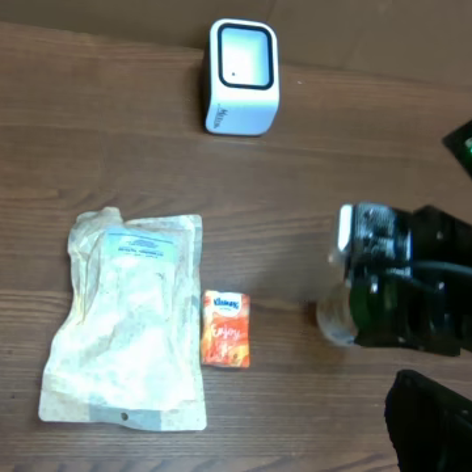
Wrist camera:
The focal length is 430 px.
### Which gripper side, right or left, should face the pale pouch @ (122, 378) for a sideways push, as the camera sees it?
left

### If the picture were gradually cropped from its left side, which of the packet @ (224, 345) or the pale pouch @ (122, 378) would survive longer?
the packet

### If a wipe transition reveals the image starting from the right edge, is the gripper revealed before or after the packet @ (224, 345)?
after

